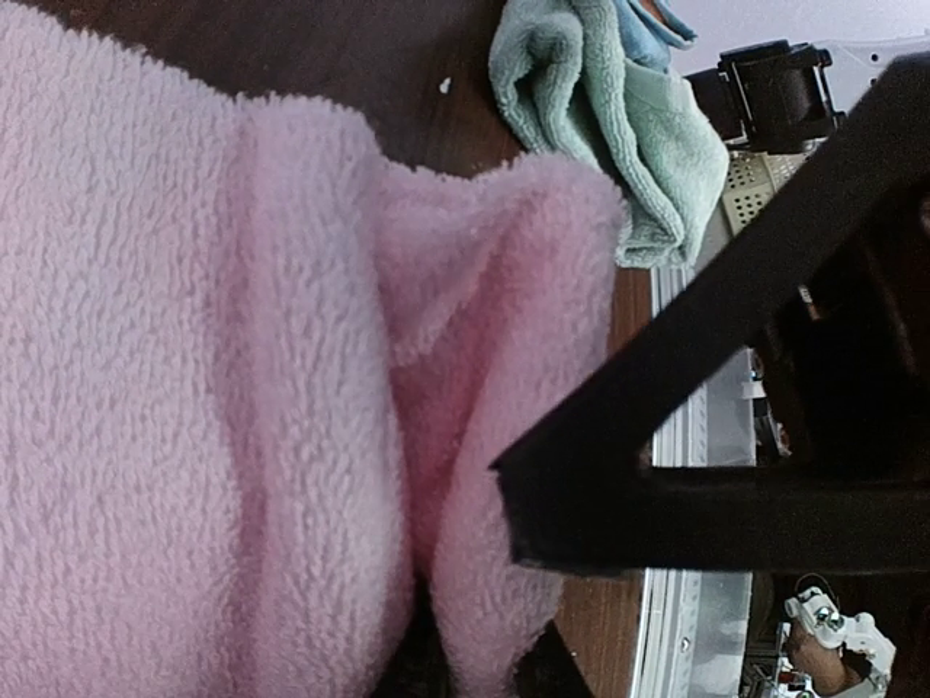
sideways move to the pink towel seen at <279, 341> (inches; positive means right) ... -1.1
